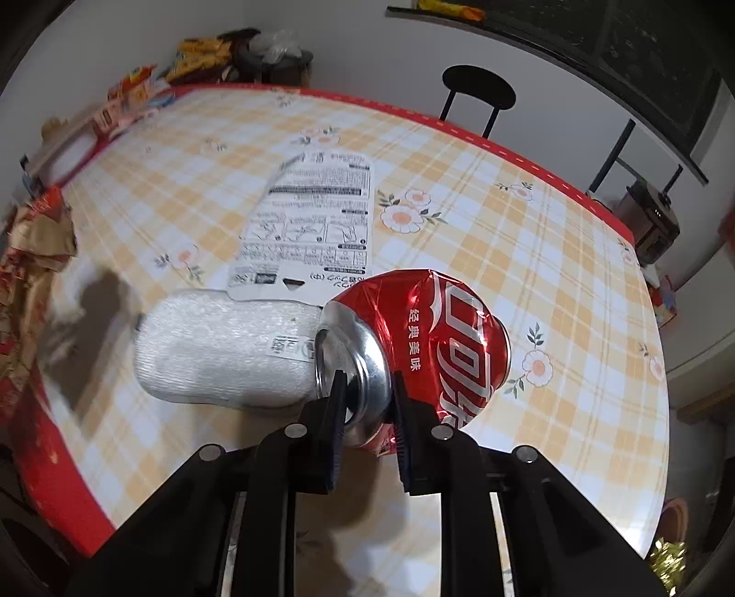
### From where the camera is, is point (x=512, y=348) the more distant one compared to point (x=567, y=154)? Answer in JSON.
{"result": false}

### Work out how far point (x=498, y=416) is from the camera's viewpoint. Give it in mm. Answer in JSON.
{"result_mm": 171}

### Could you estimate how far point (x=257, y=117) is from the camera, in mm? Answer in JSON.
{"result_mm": 369}

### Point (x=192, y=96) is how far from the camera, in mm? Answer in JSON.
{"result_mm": 480}

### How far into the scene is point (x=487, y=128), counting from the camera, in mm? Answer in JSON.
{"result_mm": 706}

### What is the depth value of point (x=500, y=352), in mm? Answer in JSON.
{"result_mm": 134}

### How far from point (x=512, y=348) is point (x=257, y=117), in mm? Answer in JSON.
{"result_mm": 485}

